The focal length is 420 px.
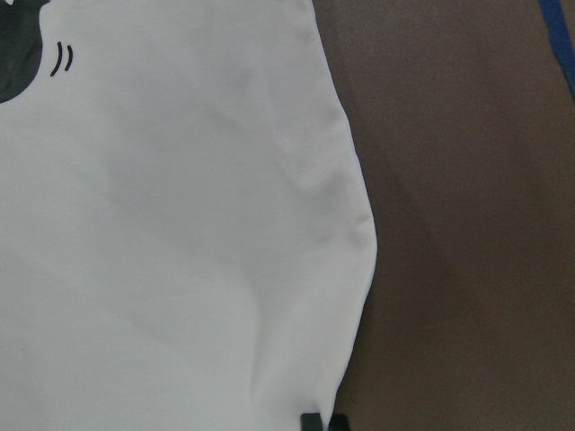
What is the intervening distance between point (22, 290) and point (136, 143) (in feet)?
0.374

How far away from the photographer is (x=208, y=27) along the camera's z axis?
0.243m

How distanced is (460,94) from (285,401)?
181 mm

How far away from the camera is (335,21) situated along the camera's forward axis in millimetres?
233

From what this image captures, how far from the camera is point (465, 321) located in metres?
0.213

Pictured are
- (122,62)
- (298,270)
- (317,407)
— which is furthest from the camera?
(122,62)

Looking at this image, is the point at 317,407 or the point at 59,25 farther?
the point at 59,25

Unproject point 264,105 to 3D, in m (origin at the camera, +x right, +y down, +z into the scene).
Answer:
(-0.014, -0.061, 0.234)

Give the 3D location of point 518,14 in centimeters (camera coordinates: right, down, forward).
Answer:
(12.1, -10.5, 21.8)

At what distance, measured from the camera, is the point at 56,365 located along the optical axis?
245 mm

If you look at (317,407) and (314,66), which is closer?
(317,407)

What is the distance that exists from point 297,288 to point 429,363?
3.04 inches

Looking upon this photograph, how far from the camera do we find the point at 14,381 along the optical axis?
24.9 cm

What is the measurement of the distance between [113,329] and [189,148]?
11.4 centimetres

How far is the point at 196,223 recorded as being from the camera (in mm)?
237

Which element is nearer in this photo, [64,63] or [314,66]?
[314,66]

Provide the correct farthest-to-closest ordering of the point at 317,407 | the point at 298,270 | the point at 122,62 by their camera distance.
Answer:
the point at 122,62, the point at 298,270, the point at 317,407

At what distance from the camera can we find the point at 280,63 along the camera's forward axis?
234mm

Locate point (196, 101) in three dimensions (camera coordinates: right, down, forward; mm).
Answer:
(-54, -65, 241)

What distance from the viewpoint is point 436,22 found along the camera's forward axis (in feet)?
0.735

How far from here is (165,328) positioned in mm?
236

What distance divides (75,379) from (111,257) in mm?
75

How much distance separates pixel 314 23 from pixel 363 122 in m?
0.063
